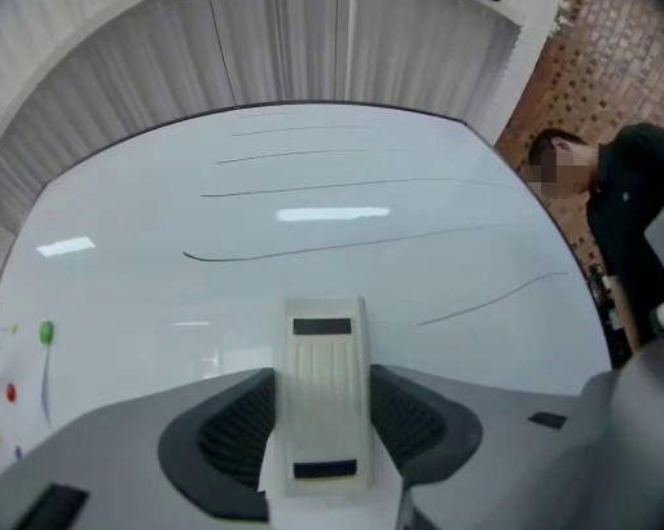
- Between point (206, 106) and point (206, 406), what's the distance?
A. 176.1 inches
B. 39.5 inches
C. 83.4 inches
D. 371.8 inches
- C
- Find which of point (312, 321) and point (280, 98) lies farther from the camera.
A. point (312, 321)
B. point (280, 98)
- B
- How far off is point (405, 441) from whoever took this picture?
A. 1.7 inches
B. 4.3 inches
C. 1.0 inches
D. 2.7 inches
- D
- So how far away from us is point (206, 406) in this picture?
A. 0.9 inches
B. 0.6 inches
C. 2.4 inches
D. 1.5 inches
- C
- Distance of point (268, 420) from the lens?
A. 3.6 inches
B. 5.4 inches
- A
- For this image, is the camera closer to point (285, 357) or not, when compared with point (206, 106)?
A. No
B. Yes
- B
- how far between point (268, 420) and point (405, 441)
A. 2.9 inches
B. 12.1 inches
C. 5.9 inches
- A
